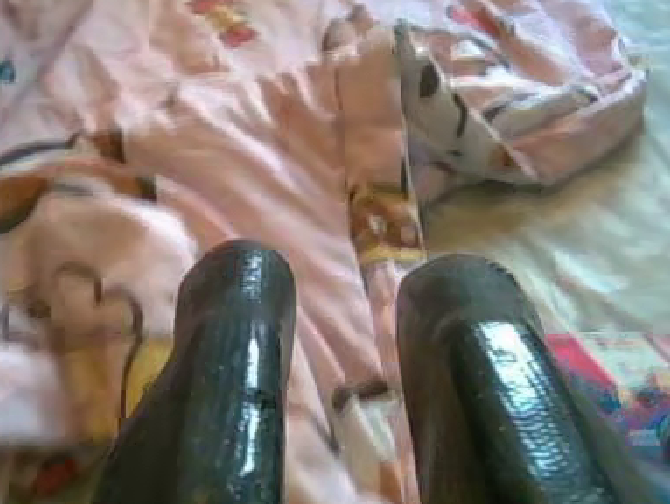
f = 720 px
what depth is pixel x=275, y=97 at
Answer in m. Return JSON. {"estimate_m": 0.48}
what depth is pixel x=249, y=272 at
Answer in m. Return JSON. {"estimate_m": 0.09}
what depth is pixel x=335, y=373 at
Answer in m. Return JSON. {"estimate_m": 0.35}
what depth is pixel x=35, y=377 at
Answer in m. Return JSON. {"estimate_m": 0.30}
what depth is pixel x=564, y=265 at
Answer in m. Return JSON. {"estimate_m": 0.49}
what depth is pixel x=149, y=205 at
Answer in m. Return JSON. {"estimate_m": 0.38}
